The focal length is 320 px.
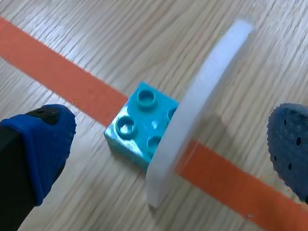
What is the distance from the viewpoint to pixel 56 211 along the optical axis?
0.16m

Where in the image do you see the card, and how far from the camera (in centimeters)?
(194, 115), 9.7 centimeters

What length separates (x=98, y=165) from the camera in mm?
169

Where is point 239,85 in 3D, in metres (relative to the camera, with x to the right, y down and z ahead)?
(0.049, -0.017, 0.187)

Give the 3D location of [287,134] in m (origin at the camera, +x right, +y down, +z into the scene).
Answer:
(0.046, 0.006, 0.113)

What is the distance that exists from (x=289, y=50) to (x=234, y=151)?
7.4 cm

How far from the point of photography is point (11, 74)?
0.599 feet

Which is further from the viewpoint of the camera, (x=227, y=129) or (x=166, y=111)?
(x=227, y=129)

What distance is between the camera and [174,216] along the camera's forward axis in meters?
0.16

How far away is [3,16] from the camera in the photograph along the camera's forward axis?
0.20 metres

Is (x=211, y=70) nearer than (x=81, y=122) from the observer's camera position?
Yes

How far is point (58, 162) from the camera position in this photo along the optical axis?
11.4cm

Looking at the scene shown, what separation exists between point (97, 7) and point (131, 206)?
0.12 metres

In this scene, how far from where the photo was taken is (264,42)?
0.20m

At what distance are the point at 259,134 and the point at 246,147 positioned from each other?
11mm

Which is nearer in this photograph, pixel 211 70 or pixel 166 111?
pixel 211 70

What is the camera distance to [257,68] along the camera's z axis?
7.53 inches

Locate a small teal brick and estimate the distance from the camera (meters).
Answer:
(141, 121), 0.154 meters

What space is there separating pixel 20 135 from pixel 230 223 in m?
0.12
